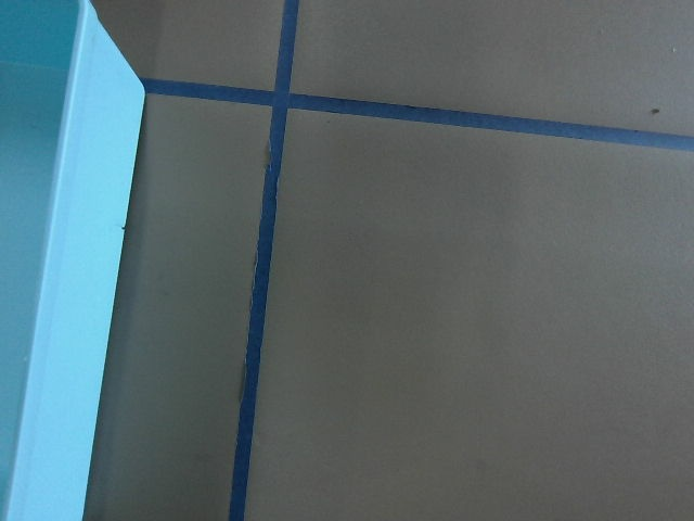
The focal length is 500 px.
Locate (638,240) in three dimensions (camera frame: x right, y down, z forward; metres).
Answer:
(0.201, -0.013, 0.348)

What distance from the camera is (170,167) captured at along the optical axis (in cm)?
34.1

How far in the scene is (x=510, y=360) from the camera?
1.125 feet

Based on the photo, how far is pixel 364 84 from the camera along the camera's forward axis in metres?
0.347

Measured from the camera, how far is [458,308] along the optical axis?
13.51 inches

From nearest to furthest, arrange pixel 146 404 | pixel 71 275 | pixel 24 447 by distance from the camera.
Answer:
pixel 24 447, pixel 71 275, pixel 146 404

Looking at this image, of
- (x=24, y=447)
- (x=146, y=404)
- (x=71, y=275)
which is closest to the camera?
(x=24, y=447)

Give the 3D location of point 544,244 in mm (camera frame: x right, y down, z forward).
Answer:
(136, -10, 346)

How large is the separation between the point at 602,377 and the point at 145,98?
366mm

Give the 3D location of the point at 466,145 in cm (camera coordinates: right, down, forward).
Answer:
(8.2, -7.8, 34.7)

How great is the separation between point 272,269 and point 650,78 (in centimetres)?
29.6

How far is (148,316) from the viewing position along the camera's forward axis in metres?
0.337

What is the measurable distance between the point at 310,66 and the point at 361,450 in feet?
0.867

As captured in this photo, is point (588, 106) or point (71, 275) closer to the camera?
point (71, 275)

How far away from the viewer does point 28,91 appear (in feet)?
1.106

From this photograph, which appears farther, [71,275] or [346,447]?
[346,447]

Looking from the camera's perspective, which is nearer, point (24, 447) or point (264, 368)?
point (24, 447)

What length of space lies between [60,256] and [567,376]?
1.043 feet

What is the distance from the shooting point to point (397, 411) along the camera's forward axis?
0.340 metres

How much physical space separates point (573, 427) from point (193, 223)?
29.4cm

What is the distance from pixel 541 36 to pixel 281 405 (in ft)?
1.025

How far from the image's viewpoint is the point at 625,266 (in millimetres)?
347

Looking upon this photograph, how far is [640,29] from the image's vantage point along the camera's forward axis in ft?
1.159
